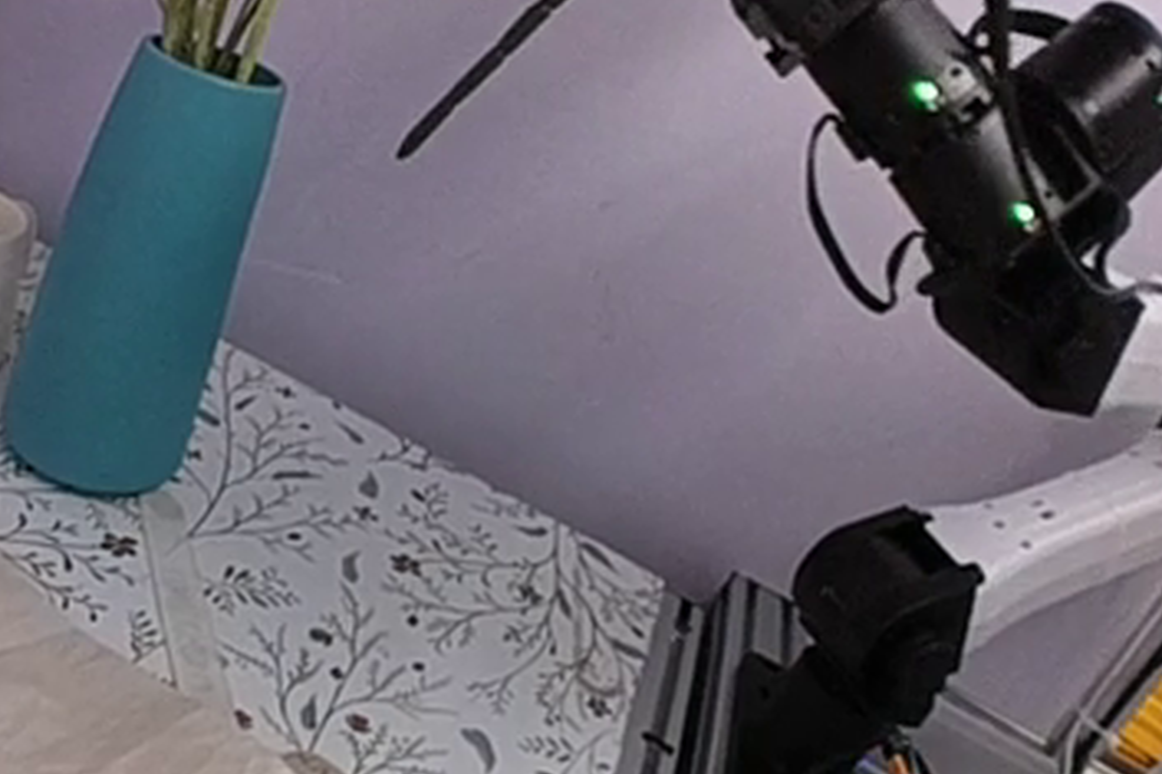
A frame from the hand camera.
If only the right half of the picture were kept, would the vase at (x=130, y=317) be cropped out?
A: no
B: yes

B

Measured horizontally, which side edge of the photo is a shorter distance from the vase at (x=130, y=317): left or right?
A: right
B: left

B

